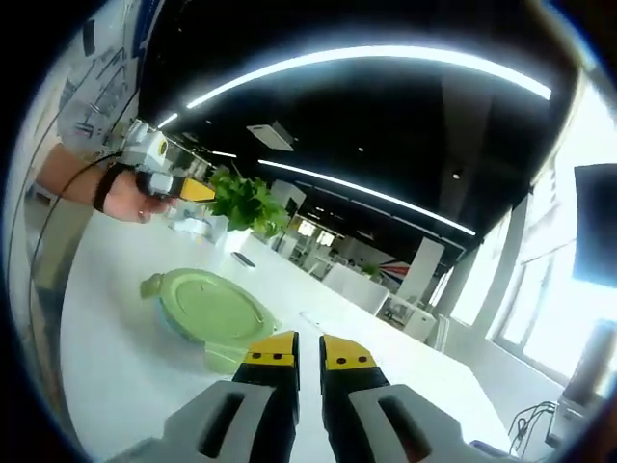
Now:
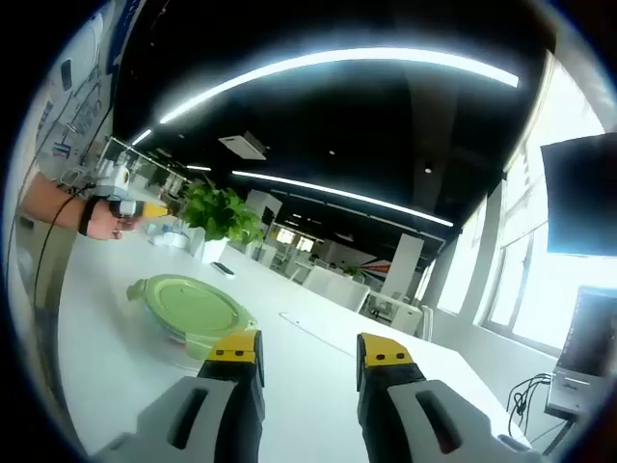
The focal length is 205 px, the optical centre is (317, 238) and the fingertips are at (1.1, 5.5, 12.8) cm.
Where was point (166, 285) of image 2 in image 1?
[184, 281]
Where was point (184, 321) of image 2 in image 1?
[202, 325]
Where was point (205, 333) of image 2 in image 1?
[224, 342]
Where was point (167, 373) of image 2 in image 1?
[183, 381]
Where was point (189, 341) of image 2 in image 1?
[207, 351]
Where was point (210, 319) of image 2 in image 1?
[231, 324]
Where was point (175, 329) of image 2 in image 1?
[192, 335]
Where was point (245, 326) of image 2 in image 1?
[270, 332]
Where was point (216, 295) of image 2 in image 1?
[239, 295]
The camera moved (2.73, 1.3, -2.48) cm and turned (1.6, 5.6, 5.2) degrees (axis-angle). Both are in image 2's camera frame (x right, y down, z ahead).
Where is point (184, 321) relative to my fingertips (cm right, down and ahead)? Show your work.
Same point in image 1: (202, 325)
Lens distortion: large, but it has little effect on this depth
With the camera's turn undone = (202, 325) rotated by (-1.6, -5.6, -5.2) degrees = (182, 349)
Parallax in y = 349 - 321 = 28 px
Pixels from centre = 349 - 238 = 111 px
Depth = (focal length * move down - pixels from centre * move ahead) / parallax = (205 * 1.3 - 111 * (-2.48)) / 28 = (266.5 - (-275.28)) / 28 = 541.78 / 28 = 19.3 cm
Right of the camera ~ -16.0 cm
Down from the camera ~ 10.0 cm
Offset = (right, down, depth) - fingertips = (-16.0, 10.0, 19.3) - (1.1, 5.5, 12.8) = (-17.1, 4.5, 6.5) cm
Between the fingers? no
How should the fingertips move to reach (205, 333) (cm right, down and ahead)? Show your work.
Same point in image 1: (224, 342)
Lens distortion: large, but it has little effect on this depth
With the camera's turn undone = (224, 342) rotated by (-1.6, -5.6, -5.2) degrees = (208, 364)
Parallax in y = 364 - 333 = 31 px
Pixels from centre = 364 - 238 = 126 px
Depth = (focal length * move down - pixels from centre * move ahead) / parallax = (205 * 1.3 - 126 * (-2.48)) / 31 = (266.5 - (-312.48)) / 31 = 578.98 / 31 = 18.7 cm
Right of the camera ~ -12.7 cm
Down from the camera ~ 10.8 cm
Offset = (right, down, depth) - fingertips = (-12.7, 10.8, 18.7) - (1.1, 5.5, 12.8) = (-13.8, 5.3, 5.9) cm
Between the fingers? no
